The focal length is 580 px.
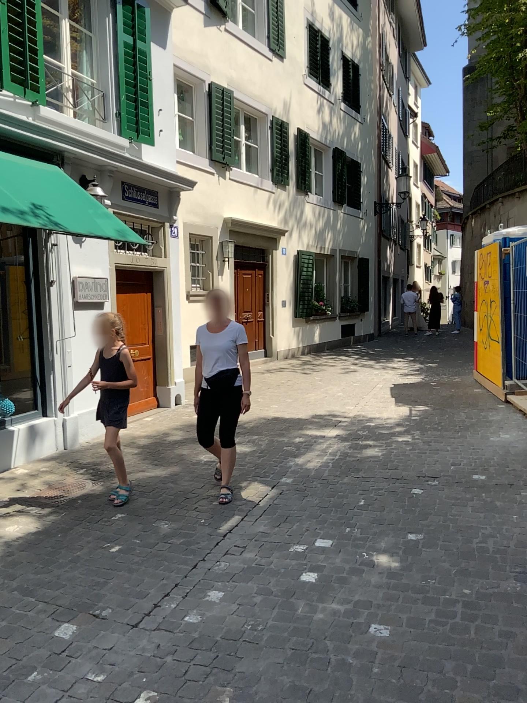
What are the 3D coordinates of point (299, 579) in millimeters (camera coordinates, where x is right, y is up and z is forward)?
(190, -1260, 3207)

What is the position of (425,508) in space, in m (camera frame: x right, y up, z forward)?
(1.13, -1.11, 4.11)

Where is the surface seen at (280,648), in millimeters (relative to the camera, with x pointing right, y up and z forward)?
(68, -1329, 2604)

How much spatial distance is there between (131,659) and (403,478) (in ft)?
9.20

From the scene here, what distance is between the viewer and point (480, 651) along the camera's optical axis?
2.50 m

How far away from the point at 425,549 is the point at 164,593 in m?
1.53

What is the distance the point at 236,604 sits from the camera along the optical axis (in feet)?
9.79

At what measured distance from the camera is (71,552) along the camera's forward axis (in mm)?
3598

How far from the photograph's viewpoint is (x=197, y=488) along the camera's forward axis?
4.72m

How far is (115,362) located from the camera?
14.5 ft

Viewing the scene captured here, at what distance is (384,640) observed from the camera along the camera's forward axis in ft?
8.58

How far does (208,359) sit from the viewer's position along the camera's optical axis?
14.9 feet

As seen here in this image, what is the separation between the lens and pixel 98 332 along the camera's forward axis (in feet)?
14.8

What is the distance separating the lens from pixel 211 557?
11.5 feet

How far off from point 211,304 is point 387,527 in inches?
80.5
